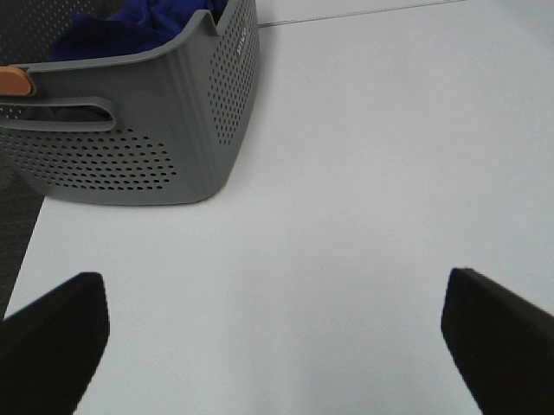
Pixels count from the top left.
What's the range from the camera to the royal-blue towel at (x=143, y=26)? 48.3 cm.
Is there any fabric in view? Yes, there is some dark blue fabric.
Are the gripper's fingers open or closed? Open, wide apart
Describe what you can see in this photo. A grey plastic basket with small holes in its sides stands on a white tabletop at the upper left, with dark blue fabric inside it and an orange piece at its left edge. Most of the table is bare. Two dark gripper fingers come in from the lower left and lower right corners.
